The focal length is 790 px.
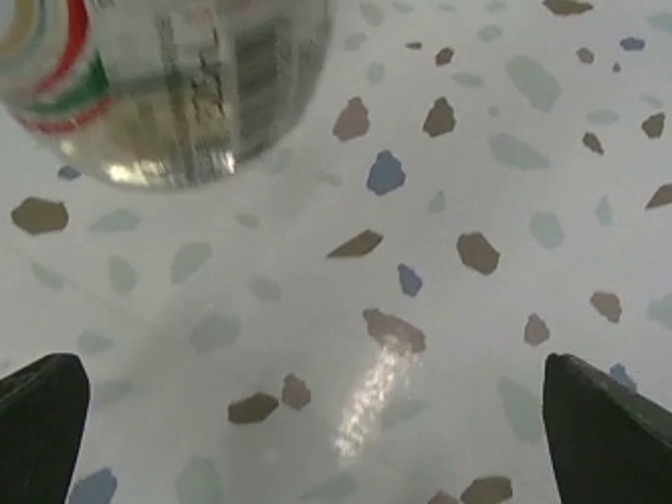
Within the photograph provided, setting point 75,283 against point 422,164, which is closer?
point 75,283

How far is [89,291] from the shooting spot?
0.787 ft

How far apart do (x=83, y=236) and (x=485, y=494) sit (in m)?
0.14

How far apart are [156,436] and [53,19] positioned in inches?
5.36

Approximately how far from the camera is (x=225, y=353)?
0.23 meters

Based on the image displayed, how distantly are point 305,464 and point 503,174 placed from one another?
0.12 metres

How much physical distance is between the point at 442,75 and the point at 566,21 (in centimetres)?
6.0

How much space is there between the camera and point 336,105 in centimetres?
28.2

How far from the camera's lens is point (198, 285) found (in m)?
0.24

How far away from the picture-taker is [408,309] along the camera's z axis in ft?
0.77

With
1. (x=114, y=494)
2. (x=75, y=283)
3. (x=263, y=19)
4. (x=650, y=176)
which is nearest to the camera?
(x=263, y=19)

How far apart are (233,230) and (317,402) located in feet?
0.21

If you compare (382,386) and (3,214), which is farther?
(3,214)

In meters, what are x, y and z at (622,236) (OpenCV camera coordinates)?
(0.092, -0.005, 0.250)

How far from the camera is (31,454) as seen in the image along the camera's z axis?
0.12 metres

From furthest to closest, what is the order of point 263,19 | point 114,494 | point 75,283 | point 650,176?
point 650,176 → point 75,283 → point 114,494 → point 263,19

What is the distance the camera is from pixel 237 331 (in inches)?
9.14

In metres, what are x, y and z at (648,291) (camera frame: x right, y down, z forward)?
(0.096, 0.012, 0.239)

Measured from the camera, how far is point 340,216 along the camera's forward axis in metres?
0.26

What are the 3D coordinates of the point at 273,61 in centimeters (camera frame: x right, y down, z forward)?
(-1.0, -3.0, 12.3)

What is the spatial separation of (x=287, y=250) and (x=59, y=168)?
85 millimetres

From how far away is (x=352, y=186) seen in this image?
262 millimetres

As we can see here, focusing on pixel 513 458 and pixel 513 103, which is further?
pixel 513 103
